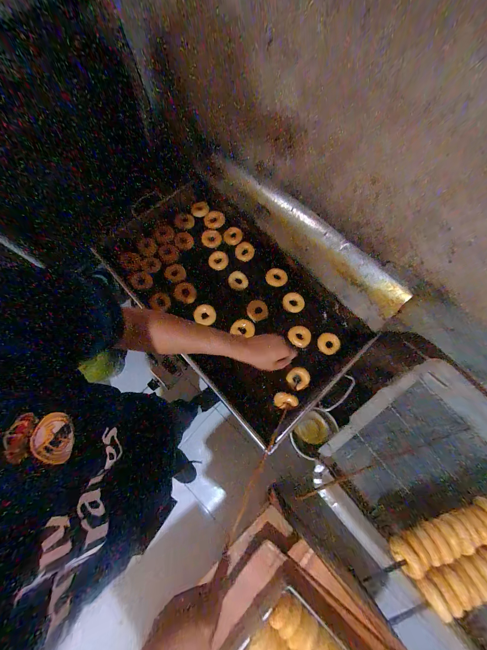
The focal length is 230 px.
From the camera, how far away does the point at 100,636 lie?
1.813ft

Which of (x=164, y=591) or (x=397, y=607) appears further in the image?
(x=164, y=591)

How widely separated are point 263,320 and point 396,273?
415 millimetres

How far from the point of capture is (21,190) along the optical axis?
0.297m

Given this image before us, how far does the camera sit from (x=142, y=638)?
21.81 inches

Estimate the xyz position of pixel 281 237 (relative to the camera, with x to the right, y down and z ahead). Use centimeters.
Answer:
(13.2, -30.5, 81.6)

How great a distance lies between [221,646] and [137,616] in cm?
21.6

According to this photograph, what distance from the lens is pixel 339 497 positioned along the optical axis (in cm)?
63.7

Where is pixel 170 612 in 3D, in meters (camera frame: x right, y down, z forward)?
(-0.180, 0.711, 0.579)

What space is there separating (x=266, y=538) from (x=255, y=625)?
0.152 metres

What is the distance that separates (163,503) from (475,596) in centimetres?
70.8

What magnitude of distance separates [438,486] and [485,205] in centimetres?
69.9

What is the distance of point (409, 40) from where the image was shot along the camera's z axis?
358 millimetres

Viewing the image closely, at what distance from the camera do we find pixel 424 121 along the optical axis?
45.8cm

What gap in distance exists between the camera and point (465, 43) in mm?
365

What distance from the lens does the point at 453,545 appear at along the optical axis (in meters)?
0.545

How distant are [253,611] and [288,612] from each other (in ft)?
0.287

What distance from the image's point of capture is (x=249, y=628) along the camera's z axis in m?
0.532

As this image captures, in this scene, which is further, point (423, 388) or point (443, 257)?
point (423, 388)

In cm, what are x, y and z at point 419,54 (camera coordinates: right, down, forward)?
(28.4, -43.7, 37.8)

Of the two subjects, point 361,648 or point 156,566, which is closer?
point 361,648
